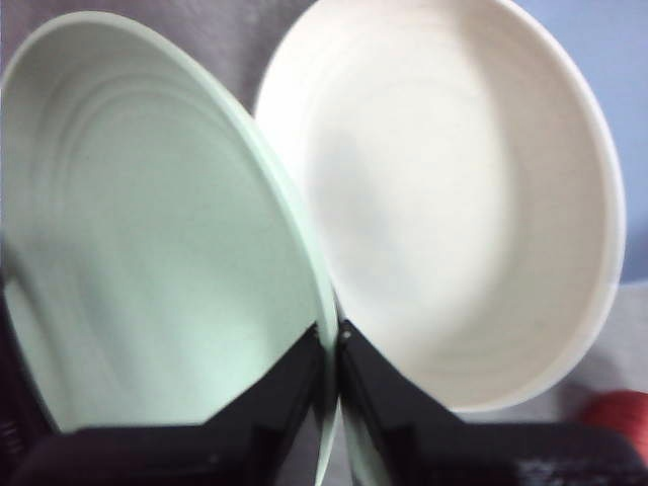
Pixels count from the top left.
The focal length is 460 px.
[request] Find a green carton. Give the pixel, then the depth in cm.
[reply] Can't see any green carton.
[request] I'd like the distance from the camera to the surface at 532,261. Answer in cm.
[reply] Approx. 22.4 centimeters.
